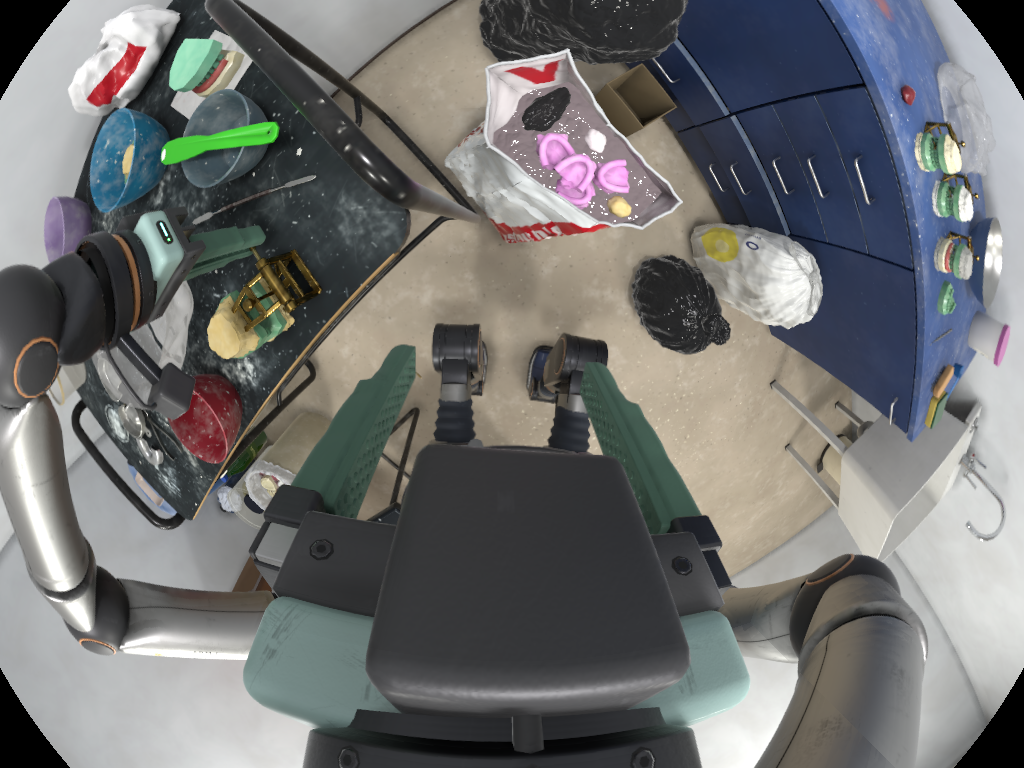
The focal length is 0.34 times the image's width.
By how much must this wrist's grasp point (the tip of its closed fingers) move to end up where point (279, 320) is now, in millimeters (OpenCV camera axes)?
(-239, -60, 144)

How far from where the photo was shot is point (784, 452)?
4.996 ft

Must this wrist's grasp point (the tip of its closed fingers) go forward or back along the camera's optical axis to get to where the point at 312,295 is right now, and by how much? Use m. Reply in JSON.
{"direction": "forward", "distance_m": 0.138}

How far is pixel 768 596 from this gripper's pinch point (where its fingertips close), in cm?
28.4

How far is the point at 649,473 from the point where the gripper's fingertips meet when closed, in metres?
0.091

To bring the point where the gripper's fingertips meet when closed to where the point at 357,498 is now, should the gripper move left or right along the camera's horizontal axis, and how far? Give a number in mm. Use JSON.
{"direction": "left", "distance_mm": 38}

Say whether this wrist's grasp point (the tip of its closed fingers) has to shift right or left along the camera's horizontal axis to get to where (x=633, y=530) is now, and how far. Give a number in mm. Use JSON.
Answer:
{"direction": "right", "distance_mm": 21}

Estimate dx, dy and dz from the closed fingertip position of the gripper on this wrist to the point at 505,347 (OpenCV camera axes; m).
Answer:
(-0.017, -0.119, 1.047)

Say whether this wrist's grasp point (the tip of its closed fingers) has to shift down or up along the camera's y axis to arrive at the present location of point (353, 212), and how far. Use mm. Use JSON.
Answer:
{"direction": "up", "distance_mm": 157}

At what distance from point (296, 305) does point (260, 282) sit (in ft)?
0.299

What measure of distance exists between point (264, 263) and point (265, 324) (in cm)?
8.7

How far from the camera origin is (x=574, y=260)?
1.078 m

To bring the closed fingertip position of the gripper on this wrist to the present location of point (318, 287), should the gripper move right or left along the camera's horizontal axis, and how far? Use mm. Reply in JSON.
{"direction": "left", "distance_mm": 193}

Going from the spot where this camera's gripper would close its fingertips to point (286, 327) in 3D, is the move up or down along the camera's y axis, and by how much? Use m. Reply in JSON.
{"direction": "up", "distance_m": 0.055}

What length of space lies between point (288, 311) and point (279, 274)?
0.250 ft

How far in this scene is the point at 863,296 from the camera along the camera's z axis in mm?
513

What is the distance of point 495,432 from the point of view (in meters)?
1.381

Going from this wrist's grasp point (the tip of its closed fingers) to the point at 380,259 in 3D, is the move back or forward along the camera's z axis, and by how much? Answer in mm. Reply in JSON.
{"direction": "forward", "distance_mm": 143}

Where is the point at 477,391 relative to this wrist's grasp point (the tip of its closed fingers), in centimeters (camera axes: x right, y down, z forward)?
(-10.6, 3.1, 96.6)

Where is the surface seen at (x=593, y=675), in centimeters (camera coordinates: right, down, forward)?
(0.7, 2.5, 2.3)
